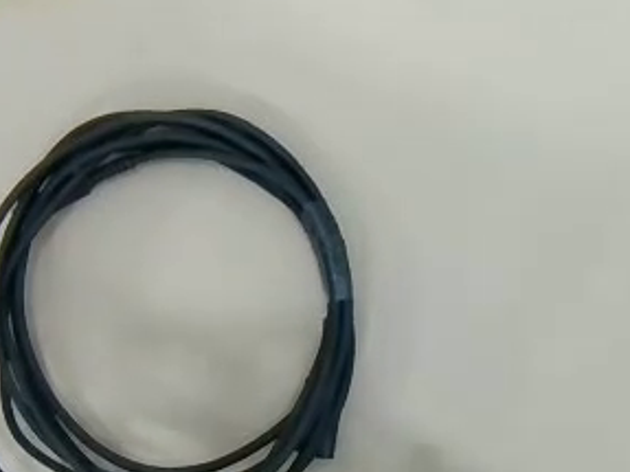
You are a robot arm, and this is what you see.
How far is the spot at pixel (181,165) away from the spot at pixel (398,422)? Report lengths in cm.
14.0 cm

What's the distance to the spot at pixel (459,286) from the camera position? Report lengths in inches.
12.5 in

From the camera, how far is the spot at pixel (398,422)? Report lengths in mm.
316 mm

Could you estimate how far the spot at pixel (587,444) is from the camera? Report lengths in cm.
30.9 cm

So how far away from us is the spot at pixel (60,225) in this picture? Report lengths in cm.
33.4 cm

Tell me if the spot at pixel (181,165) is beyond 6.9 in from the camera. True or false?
true

